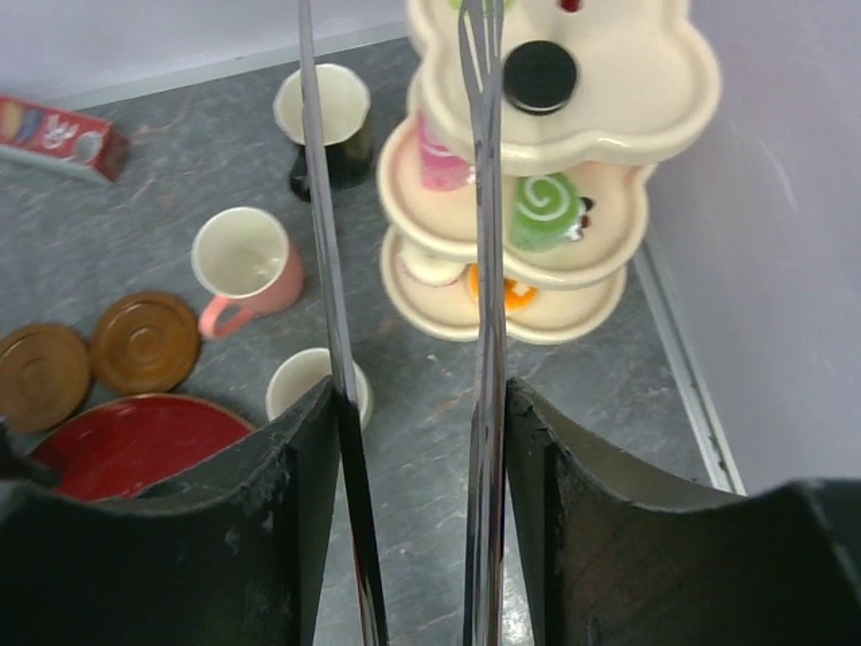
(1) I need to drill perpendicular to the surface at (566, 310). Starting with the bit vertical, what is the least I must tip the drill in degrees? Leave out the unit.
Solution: 3
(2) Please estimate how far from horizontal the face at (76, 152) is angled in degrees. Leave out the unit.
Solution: 4
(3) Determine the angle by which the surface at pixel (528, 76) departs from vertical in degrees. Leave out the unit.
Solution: 89
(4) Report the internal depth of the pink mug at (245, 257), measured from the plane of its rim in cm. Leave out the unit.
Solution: 10.2
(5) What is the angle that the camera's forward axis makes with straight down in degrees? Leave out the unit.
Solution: 13
